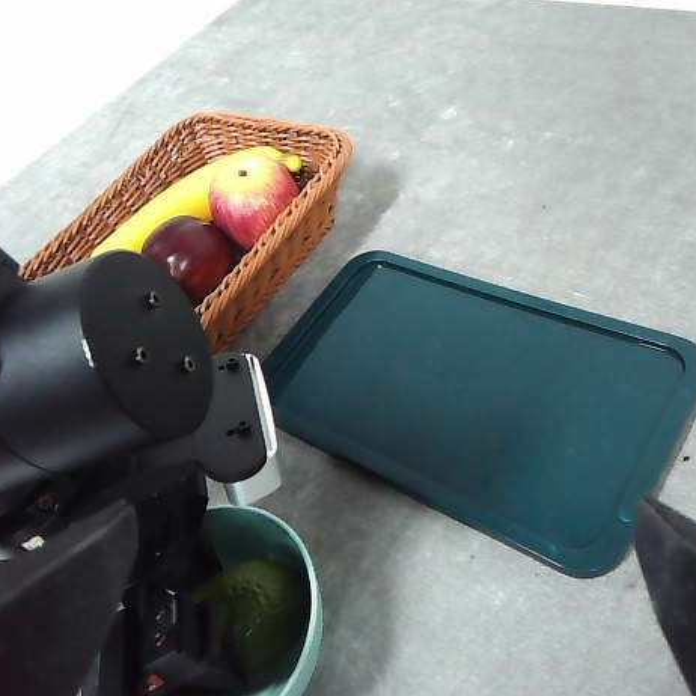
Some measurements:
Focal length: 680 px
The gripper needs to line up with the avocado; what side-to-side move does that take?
Just about 2.4 inches left.
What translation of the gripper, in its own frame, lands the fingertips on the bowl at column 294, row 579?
That's 1.8 inches left, 6.1 inches down and 6.8 inches forward.
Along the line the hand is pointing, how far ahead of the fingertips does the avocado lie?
6.0 inches in the pointing direction.
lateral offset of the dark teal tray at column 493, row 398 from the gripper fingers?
2.7 inches right, more or less.
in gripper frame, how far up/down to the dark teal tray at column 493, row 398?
The TCP, moving up or down in the gripper's frame to center on the dark teal tray at column 493, row 398, needs to go 4.1 inches down.
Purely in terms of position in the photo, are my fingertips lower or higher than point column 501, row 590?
In the photo, the fingertips appear higher than point column 501, row 590.
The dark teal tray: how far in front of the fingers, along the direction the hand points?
Around 11.0 inches to go.
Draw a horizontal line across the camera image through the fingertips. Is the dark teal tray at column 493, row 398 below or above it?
In the camera image, the dark teal tray at column 493, row 398 is above the fingertips.
